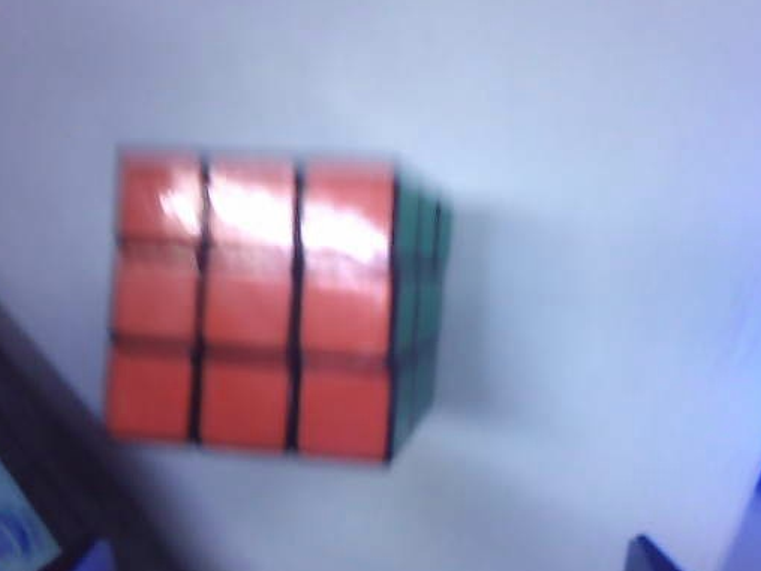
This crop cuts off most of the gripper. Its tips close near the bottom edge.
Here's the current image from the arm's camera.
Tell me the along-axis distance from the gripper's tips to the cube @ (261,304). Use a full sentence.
The cube @ (261,304) lies ahead of the gripper tips, along the gripper axis, by 44 mm.
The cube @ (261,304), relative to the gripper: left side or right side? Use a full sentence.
Horizontally, the cube @ (261,304) is offset from the gripper to the left.
